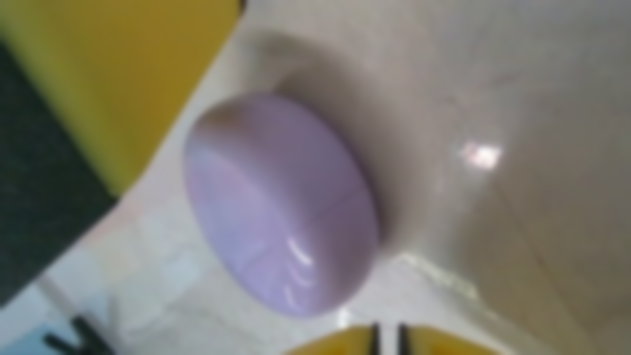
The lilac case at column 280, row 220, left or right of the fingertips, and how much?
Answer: Left 1.9 cm
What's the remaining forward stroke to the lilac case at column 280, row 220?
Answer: 0.6 cm
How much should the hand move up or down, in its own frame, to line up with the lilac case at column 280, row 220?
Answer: Up 2.5 cm
